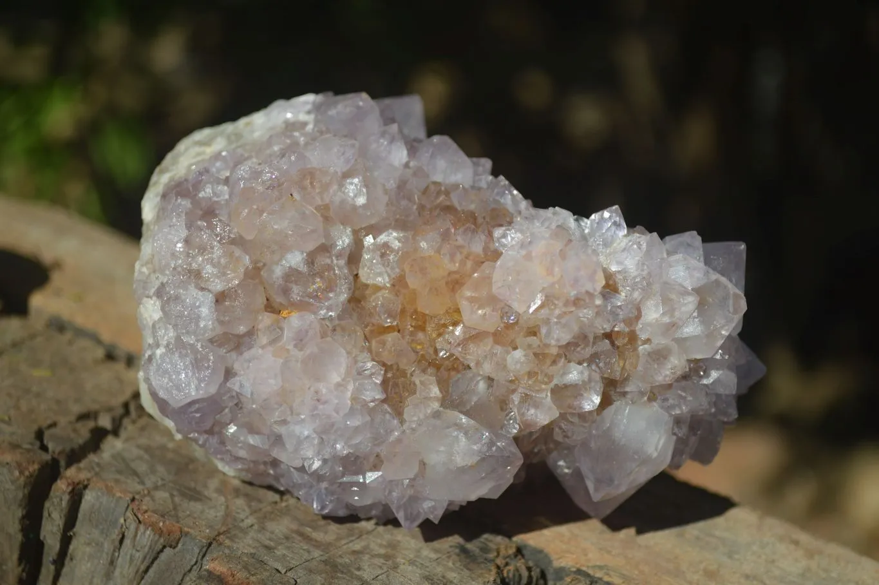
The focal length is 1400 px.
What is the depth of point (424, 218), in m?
0.26
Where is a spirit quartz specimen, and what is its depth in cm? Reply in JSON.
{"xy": [421, 317], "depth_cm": 25.0}
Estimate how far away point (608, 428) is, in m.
0.25
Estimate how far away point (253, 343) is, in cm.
25.0
